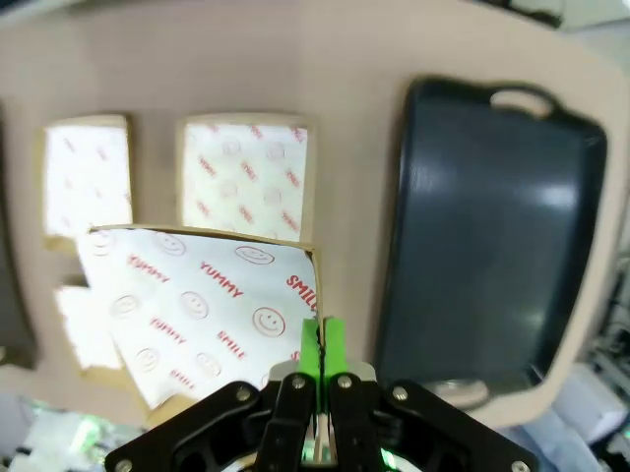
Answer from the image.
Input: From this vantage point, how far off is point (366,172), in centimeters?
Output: 35.9
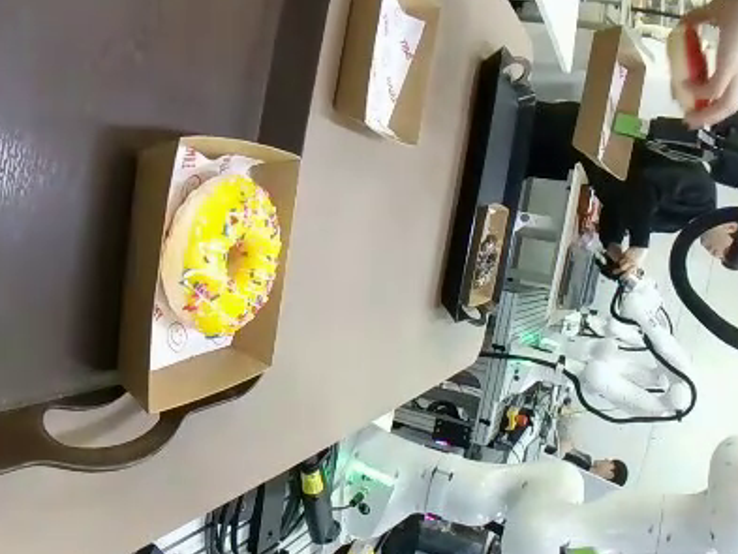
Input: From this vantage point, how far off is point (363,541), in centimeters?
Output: 118.1
